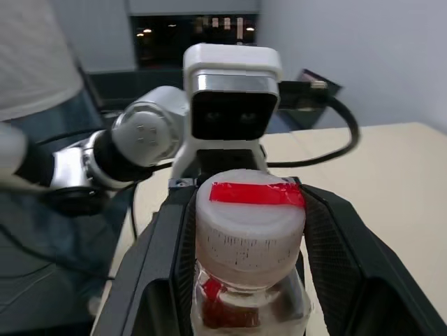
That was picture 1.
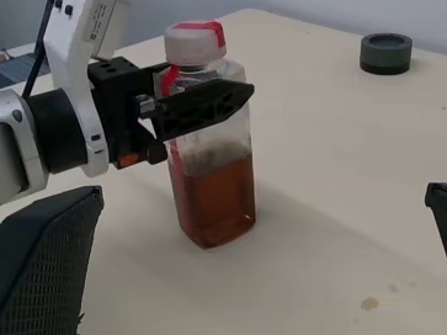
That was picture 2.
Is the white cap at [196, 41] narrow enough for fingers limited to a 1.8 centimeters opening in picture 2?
nope
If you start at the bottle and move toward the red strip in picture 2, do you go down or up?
up
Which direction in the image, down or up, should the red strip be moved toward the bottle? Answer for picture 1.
down
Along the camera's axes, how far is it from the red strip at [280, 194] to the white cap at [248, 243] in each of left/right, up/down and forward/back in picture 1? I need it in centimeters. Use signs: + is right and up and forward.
-1.2, -1.3, -1.2
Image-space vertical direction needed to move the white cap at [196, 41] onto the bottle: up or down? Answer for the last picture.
down
